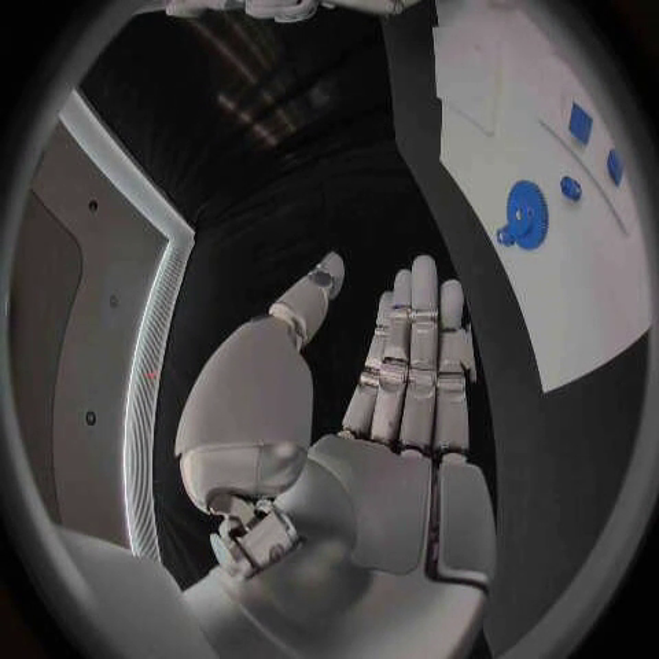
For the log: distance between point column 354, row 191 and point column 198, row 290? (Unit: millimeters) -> 1289 millimeters
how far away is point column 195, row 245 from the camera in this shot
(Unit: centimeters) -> 139.2 centimeters
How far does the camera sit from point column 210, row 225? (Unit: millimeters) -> 1371 millimeters
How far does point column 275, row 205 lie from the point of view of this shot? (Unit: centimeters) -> 115.7 centimeters
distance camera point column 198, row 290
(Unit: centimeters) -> 126.0 centimeters
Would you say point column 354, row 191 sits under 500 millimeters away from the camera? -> nope
